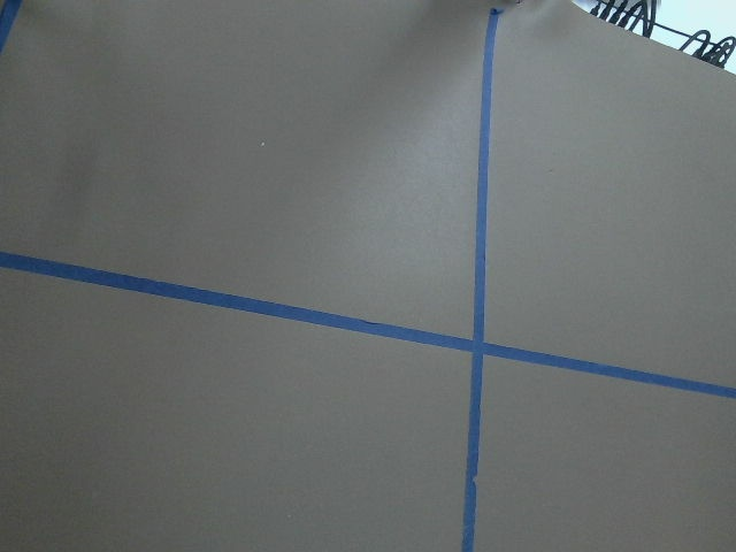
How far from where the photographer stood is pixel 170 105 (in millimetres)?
413

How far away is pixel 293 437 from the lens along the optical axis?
378mm

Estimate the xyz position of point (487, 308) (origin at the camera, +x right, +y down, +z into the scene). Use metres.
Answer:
(0.101, 0.026, 0.455)

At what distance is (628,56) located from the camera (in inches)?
23.50

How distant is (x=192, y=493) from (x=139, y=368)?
90mm

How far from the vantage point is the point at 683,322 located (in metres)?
0.52

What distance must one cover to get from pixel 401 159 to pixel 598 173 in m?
0.21

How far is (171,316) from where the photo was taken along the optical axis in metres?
0.37

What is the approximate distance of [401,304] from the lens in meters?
0.43

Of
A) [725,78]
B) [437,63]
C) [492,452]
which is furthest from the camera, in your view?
[725,78]

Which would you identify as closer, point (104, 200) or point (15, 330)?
point (15, 330)

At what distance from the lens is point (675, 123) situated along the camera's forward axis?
0.59 metres

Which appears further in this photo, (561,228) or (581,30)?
(581,30)

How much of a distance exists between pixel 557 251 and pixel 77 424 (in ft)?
1.34

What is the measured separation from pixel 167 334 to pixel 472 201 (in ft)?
0.91

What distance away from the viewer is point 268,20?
46.2 cm

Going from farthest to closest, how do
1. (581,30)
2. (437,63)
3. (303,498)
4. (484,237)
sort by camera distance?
(581,30) → (437,63) → (484,237) → (303,498)

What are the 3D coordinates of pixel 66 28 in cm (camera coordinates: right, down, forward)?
(-22.9, -19.0, 40.3)

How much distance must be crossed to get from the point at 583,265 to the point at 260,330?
0.31 meters

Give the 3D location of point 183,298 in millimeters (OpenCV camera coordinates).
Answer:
(-131, 14, 379)

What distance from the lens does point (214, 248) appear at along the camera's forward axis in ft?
1.30

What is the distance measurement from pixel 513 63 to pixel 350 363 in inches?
13.81
